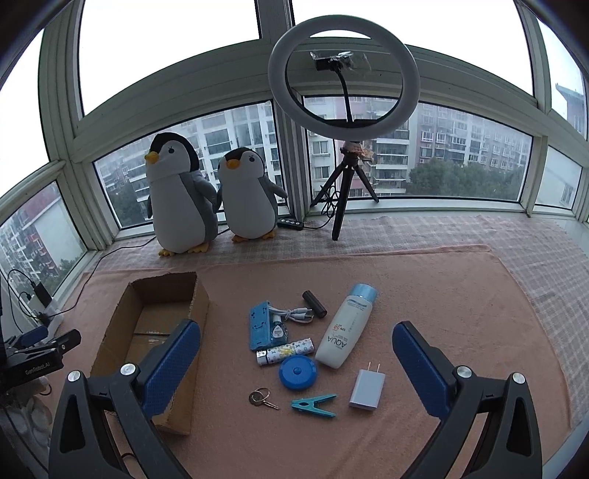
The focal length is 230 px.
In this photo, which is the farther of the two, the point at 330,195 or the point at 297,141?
the point at 330,195

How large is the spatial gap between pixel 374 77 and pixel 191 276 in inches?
21.04

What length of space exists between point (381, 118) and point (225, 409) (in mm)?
524

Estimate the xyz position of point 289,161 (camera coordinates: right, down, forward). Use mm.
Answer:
(-14, -216, 490)

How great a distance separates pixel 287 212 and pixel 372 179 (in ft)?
0.825

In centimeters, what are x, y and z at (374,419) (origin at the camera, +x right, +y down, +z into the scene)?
(9.7, 19.9, 21.3)

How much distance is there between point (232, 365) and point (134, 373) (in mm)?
262

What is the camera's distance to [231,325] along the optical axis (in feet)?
1.154

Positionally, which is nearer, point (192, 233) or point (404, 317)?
point (404, 317)

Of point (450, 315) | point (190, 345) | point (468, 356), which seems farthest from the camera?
point (450, 315)

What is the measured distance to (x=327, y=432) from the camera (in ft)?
0.688

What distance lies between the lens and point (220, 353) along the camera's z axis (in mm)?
310

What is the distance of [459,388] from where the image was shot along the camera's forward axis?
54mm

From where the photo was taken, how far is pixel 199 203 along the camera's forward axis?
1.607 ft

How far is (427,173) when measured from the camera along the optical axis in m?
0.548

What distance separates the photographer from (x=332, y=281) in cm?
40.6

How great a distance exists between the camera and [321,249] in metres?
0.485

